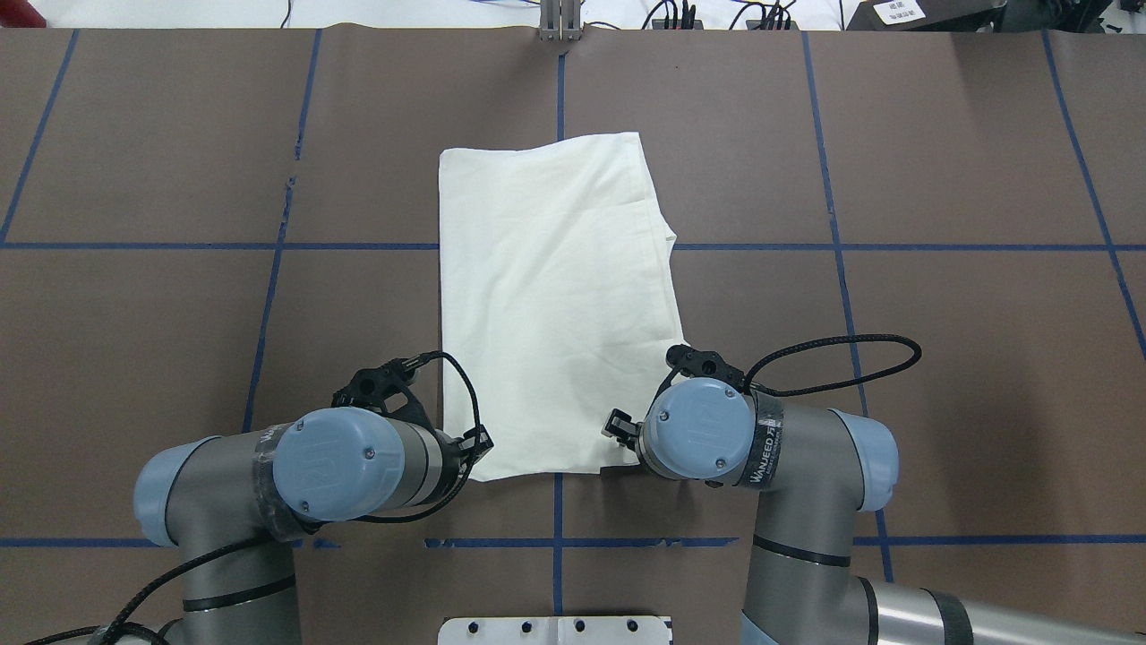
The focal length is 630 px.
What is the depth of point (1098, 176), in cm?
94.9
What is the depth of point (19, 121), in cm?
96.8
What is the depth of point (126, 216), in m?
0.907
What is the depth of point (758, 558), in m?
0.499
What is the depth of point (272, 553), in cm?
45.4
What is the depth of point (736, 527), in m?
0.761
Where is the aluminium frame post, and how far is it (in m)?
(560, 21), 0.993 m
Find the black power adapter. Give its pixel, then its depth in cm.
(865, 15), 113.1 cm
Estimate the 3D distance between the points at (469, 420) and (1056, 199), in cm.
92.1
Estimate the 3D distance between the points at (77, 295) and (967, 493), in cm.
120.7
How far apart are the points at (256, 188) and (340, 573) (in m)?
0.566
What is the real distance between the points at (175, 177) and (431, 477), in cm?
71.1
